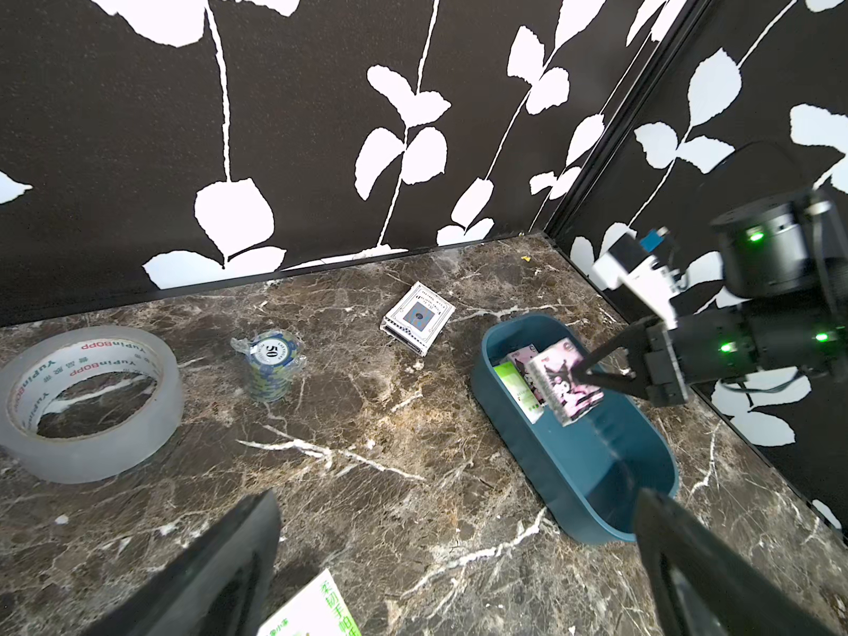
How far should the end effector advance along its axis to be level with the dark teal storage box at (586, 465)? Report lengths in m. 0.246
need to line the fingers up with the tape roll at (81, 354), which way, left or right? left
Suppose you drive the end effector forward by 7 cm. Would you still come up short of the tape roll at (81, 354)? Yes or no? yes
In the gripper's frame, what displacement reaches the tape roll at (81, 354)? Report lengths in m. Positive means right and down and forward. [-0.297, 0.067, 0.170]
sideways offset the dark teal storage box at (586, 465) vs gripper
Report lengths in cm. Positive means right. 15.1
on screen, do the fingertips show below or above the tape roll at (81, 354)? below
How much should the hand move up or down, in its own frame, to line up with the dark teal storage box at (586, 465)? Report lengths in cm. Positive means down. 27.0
